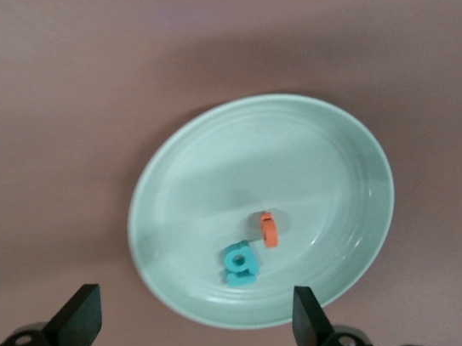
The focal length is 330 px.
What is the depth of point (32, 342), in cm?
10.4
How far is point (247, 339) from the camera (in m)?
0.325
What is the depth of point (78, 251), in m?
0.262
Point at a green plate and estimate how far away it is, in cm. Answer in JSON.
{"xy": [202, 155], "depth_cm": 23.4}
